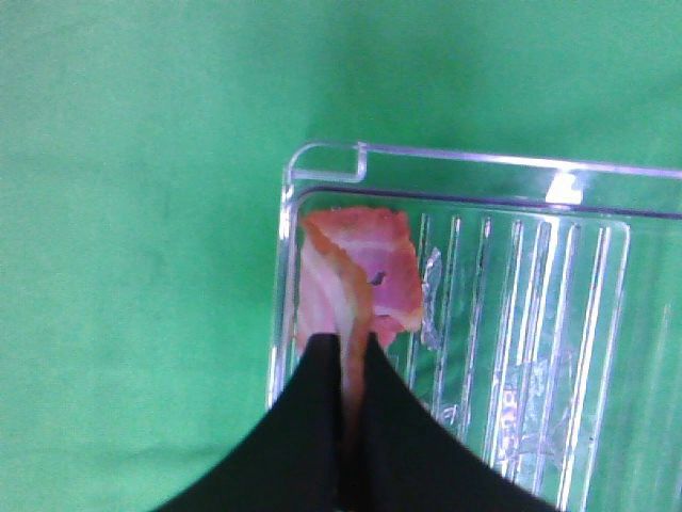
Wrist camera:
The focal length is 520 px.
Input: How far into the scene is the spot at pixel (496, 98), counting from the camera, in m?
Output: 0.186 metres
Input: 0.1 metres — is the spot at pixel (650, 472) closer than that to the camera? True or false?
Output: false
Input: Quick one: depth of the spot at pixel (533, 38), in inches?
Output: 7.2 inches
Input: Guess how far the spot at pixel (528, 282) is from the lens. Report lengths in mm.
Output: 197 millimetres
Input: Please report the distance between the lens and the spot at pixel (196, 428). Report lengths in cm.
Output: 19.7 centimetres
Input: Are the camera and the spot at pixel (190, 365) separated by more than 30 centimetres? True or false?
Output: false
